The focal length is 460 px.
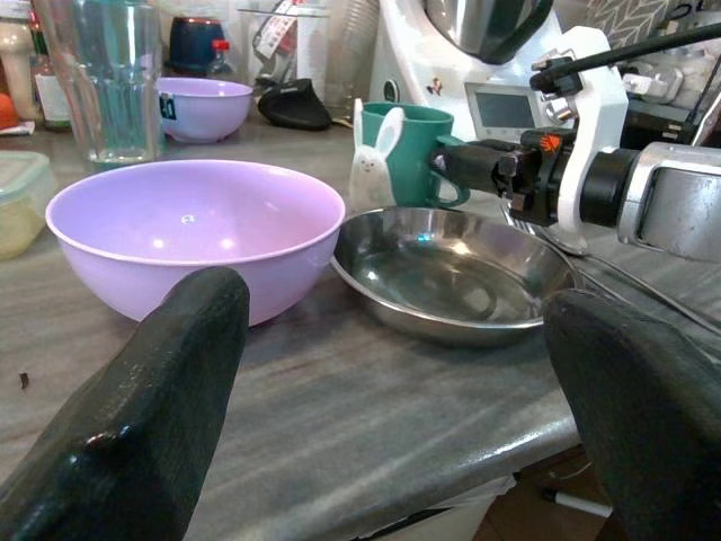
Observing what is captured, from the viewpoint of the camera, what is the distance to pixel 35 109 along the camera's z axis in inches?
20.68

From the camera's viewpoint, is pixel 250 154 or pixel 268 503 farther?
pixel 250 154

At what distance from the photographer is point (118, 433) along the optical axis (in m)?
0.06

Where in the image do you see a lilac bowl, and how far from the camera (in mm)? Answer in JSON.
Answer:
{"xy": [192, 231], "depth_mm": 281}

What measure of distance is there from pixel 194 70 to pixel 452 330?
57.7 centimetres

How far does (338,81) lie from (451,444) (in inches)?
27.20

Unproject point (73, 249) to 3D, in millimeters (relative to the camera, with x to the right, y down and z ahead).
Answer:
(-117, -8, 184)

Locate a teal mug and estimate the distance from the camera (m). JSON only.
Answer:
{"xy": [406, 152], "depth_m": 0.344}

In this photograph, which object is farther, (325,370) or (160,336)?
(325,370)

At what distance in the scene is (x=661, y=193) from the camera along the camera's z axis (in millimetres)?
238

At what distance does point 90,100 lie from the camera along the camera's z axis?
14.18 inches

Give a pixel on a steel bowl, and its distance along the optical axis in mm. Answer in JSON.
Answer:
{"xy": [456, 277], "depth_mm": 313}

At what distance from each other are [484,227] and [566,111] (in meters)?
0.10

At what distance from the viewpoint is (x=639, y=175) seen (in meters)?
0.24

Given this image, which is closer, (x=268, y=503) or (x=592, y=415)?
(x=592, y=415)

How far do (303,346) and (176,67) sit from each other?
557mm

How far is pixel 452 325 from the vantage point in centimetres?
22.8

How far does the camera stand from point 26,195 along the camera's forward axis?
0.28m

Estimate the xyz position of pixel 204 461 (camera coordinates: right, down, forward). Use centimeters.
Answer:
(-2.7, 3.3, 7.7)

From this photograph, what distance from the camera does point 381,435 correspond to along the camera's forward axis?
0.639 feet
